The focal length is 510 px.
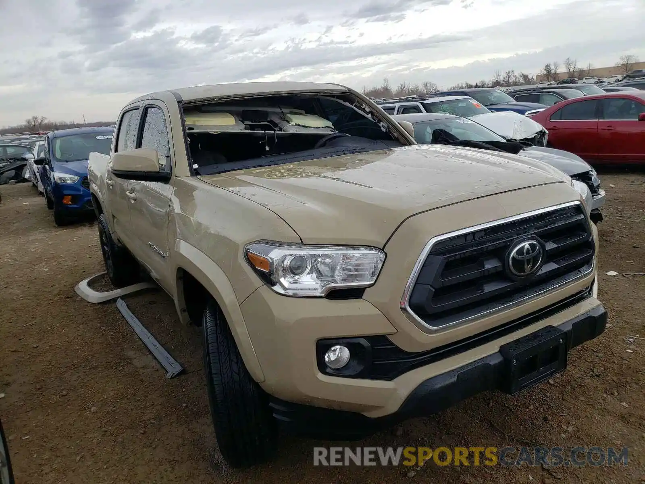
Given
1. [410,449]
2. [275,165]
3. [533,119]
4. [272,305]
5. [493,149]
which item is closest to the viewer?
[272,305]

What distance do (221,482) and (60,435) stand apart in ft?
3.61

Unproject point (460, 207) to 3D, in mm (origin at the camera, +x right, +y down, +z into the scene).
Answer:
(541, -137, 2012)

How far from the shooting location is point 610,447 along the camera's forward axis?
7.80 feet

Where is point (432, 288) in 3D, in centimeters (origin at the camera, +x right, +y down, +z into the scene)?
(40, 17, 186)

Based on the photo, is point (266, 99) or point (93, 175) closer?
point (266, 99)

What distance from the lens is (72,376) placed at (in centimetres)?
353

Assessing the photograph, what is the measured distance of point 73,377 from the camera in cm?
351

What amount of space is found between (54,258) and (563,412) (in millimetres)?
6428

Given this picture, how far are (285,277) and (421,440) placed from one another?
127cm

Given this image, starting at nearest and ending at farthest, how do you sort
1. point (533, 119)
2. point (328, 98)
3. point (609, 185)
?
point (328, 98) < point (609, 185) < point (533, 119)

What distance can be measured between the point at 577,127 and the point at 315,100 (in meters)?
7.42

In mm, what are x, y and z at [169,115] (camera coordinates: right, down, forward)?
(-938, -773, 3139)

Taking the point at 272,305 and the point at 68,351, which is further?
the point at 68,351

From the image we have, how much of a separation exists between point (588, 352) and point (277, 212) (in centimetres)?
233

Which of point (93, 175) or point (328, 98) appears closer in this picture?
point (328, 98)

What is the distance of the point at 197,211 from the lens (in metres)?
2.51

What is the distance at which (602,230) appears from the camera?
19.0ft

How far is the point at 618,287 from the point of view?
4152mm

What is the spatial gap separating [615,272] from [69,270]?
589 centimetres

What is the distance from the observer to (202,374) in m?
3.39

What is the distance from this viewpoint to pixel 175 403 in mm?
3096

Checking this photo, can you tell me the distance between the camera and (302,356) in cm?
185
